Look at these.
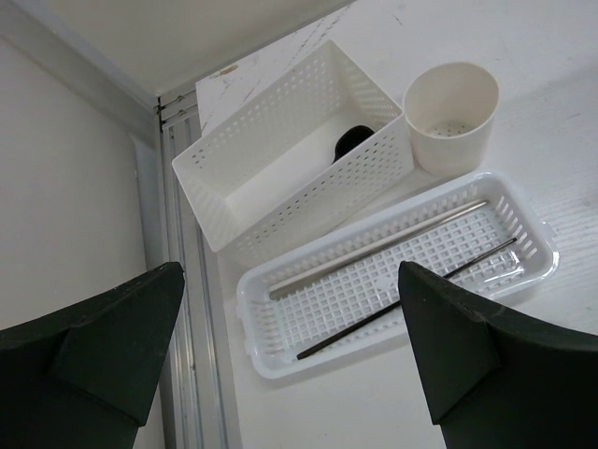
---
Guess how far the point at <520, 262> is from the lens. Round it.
31 cm
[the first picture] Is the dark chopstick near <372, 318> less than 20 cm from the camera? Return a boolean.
False
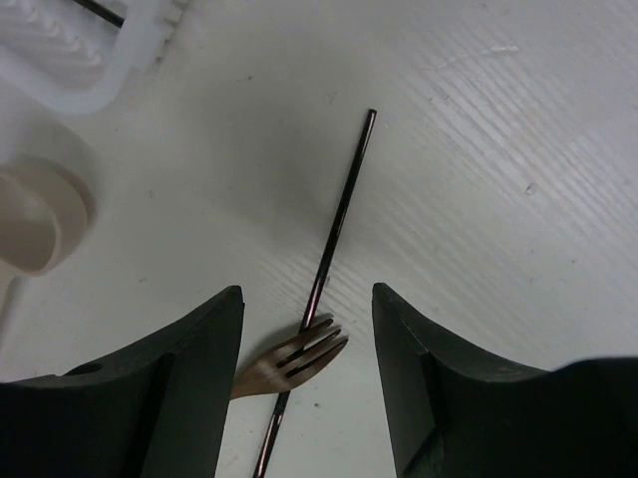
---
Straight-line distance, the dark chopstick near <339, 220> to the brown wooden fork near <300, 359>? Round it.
7 cm
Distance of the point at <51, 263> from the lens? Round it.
17 cm
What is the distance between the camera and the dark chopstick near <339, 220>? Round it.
17 cm
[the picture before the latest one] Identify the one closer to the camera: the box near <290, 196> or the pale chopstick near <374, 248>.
The box
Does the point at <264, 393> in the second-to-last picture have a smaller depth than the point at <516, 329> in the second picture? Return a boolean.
False
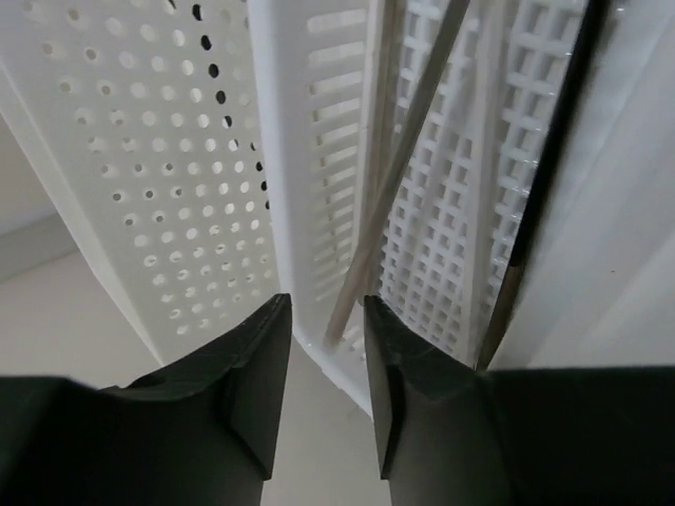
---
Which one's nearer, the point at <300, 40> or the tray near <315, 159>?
The point at <300, 40>
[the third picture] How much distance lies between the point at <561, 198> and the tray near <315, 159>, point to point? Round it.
8 cm
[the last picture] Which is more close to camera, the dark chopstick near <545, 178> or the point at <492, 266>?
The dark chopstick near <545, 178>
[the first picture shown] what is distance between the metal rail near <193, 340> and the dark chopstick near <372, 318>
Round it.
22 cm
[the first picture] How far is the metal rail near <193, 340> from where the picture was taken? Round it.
43 cm
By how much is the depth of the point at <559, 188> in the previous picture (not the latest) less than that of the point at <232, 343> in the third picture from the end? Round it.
23 cm
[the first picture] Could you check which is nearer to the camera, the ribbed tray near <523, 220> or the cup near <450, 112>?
The ribbed tray
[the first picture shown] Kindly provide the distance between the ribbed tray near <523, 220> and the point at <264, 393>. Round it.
28 cm
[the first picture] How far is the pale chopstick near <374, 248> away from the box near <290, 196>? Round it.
11 cm
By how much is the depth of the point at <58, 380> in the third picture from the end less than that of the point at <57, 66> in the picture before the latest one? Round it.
9 cm
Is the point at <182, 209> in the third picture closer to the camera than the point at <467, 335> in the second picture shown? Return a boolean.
True
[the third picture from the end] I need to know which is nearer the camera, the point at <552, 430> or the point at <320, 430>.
The point at <552, 430>
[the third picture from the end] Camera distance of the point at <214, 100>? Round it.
52 cm
